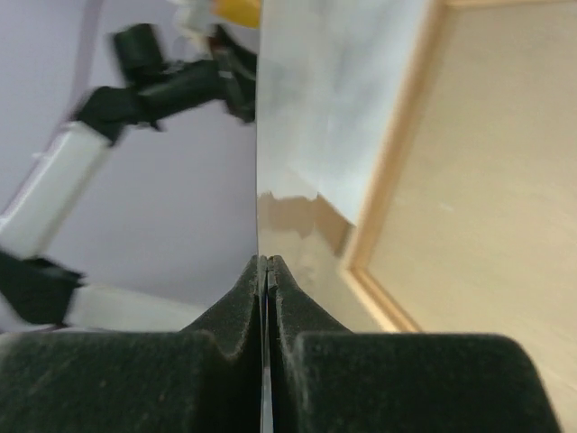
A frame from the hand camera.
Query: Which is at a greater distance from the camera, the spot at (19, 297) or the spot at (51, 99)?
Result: The spot at (51, 99).
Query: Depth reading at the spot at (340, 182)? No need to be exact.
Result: 58 centimetres.
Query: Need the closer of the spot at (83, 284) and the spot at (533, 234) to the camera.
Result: The spot at (533, 234).
